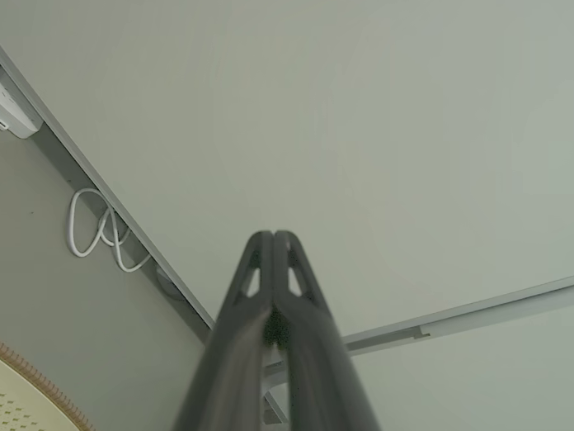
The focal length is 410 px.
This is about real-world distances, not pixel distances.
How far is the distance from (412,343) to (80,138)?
2.615 ft

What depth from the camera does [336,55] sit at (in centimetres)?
58.9

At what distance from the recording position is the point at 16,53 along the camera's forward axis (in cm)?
61.0

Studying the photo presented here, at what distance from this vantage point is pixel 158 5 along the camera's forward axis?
56.5 centimetres

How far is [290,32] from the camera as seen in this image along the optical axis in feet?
1.887

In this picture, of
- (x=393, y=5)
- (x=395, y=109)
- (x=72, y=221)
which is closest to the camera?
(x=393, y=5)

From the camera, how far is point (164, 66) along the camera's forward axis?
61.1 cm

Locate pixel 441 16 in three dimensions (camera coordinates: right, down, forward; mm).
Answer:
(214, -274, 552)

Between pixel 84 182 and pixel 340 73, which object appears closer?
pixel 340 73

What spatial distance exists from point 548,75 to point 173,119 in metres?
0.574

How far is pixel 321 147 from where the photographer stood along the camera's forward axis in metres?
0.666

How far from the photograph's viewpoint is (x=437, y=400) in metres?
1.011

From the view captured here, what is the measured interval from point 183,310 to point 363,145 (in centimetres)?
58.0

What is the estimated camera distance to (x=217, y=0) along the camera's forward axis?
21.98 inches

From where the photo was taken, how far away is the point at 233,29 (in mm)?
577

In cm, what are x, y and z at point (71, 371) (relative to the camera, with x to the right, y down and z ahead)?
(-33.8, 24.5, 62.5)

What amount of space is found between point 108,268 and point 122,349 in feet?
0.507

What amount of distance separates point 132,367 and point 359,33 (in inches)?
27.11

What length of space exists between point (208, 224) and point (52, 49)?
37.8cm

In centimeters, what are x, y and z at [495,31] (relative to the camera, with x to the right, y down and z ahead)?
(29.2, -25.7, 55.8)

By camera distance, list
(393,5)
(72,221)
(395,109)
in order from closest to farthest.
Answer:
(393,5)
(395,109)
(72,221)

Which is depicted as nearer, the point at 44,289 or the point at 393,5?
the point at 393,5

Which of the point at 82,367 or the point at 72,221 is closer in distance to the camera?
the point at 82,367
